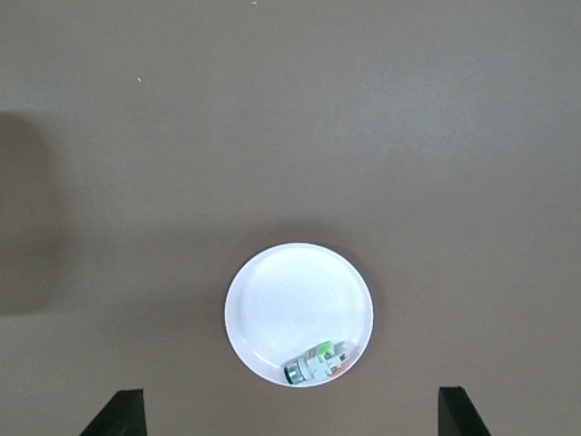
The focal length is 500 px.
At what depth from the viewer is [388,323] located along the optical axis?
62.7cm

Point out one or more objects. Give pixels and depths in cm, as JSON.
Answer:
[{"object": "pink plate", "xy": [289, 292], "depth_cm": 62.9}]

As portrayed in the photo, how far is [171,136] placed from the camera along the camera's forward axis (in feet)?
2.044

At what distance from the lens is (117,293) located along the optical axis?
0.652 m

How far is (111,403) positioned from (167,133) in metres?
0.513

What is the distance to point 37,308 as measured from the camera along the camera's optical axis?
2.177 feet

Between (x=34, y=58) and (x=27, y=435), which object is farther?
(x=27, y=435)

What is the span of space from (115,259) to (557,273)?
1.835 feet

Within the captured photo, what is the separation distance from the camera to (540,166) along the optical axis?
0.588m

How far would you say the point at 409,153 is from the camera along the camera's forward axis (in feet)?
1.969

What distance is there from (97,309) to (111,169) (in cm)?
18.2

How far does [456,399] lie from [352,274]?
1.573 feet

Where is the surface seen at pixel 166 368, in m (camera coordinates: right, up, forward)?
(-0.161, -0.196, 0.659)

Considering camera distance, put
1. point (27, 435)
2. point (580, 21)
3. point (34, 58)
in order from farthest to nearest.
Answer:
1. point (27, 435)
2. point (34, 58)
3. point (580, 21)

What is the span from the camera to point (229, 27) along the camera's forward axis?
60.1 centimetres

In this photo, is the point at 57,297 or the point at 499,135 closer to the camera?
the point at 499,135

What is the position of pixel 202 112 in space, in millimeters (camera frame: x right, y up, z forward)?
(-107, 129, 616)

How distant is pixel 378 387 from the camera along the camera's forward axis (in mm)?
638
